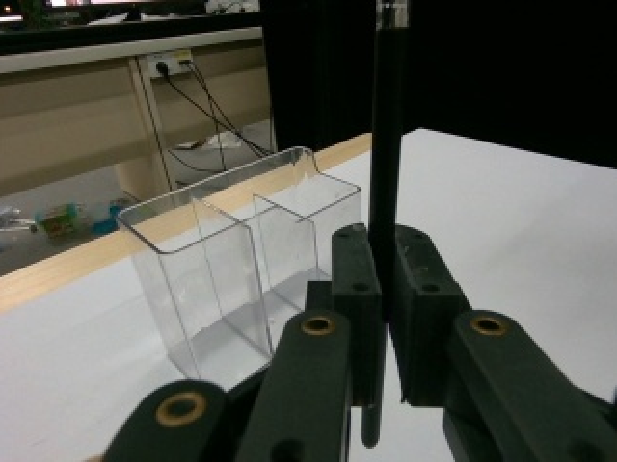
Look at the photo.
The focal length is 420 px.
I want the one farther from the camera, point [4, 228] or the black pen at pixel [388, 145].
Probably point [4, 228].
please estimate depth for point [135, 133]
Around 157 cm.
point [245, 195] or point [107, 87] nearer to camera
I'd say point [245, 195].
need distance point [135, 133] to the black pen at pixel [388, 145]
Estimated: 166 cm.
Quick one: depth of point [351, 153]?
The camera is 61 cm from point [351, 153].
